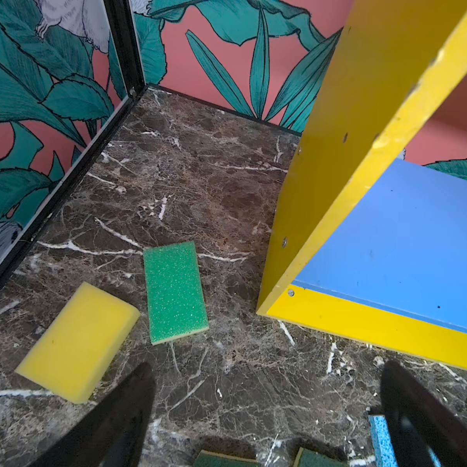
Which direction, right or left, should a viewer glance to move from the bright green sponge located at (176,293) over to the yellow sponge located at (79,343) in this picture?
left

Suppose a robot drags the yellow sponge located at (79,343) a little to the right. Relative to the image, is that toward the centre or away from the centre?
toward the centre

